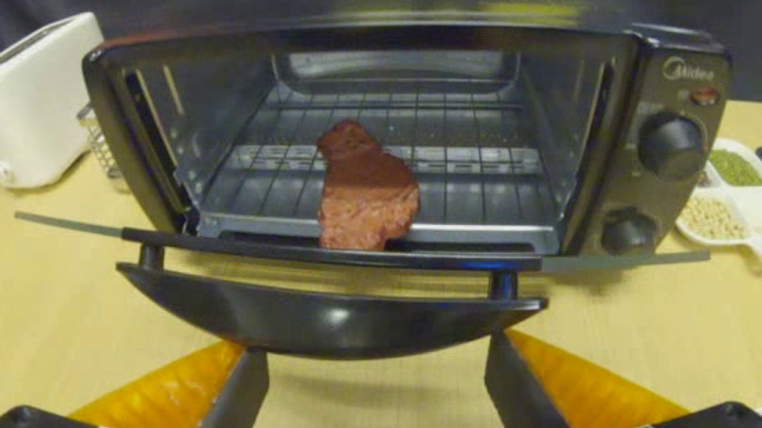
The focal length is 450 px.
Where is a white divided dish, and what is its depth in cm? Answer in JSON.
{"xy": [747, 202], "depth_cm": 30.5}
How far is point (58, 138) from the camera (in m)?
0.416
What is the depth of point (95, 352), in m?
0.237
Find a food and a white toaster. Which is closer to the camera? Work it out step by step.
Food: pixel (363, 191), depth ≈ 27.1 cm
White toaster: pixel (31, 98), depth ≈ 36.5 cm
Depths: 27.1 < 36.5
Closer: food
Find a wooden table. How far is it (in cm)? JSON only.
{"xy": [36, 326], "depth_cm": 24.9}
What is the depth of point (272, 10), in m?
0.217
